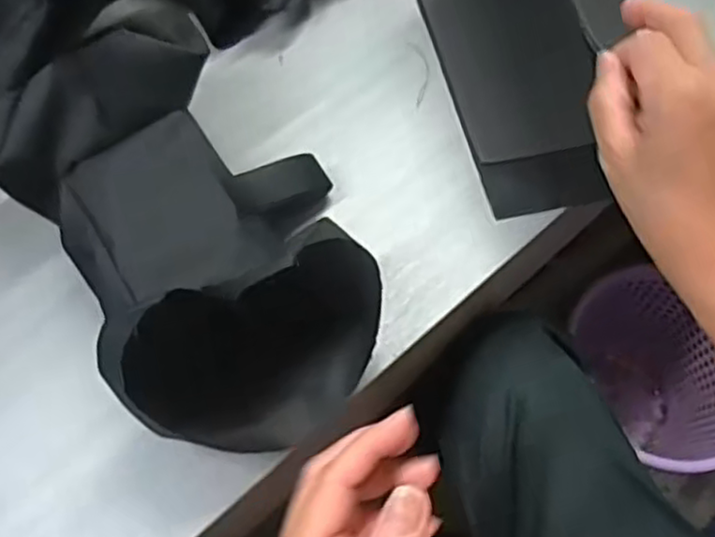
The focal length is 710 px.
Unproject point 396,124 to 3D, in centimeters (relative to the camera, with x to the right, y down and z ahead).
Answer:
(2.9, -10.8, 53.3)

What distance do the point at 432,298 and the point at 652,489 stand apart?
20.5 centimetres

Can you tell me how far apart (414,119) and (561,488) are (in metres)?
0.283

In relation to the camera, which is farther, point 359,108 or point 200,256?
point 359,108

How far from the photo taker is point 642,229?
1.169 ft

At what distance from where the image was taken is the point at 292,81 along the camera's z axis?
1.793 feet

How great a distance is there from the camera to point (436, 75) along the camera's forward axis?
54.8 centimetres

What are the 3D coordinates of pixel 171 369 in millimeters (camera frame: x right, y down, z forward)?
(-107, 58, 409)

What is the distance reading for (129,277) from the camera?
40.8 centimetres

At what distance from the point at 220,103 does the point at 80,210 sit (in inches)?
5.51

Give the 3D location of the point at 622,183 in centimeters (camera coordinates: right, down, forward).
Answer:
(13.5, -4.3, 36.1)

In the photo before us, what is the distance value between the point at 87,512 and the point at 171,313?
0.125 metres

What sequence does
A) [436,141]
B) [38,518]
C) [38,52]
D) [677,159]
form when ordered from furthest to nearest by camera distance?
[436,141], [38,52], [38,518], [677,159]

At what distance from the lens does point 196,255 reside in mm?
421

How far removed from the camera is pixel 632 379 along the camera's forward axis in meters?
1.135

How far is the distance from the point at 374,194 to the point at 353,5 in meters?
0.182

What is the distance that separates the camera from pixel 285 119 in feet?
1.721

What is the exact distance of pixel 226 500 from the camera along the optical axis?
422 millimetres

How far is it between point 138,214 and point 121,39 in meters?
0.101

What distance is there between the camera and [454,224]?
1.635ft

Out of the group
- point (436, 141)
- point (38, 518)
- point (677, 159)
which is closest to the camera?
point (677, 159)

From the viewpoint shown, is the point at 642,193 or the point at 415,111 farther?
the point at 415,111

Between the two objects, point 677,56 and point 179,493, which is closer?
point 677,56
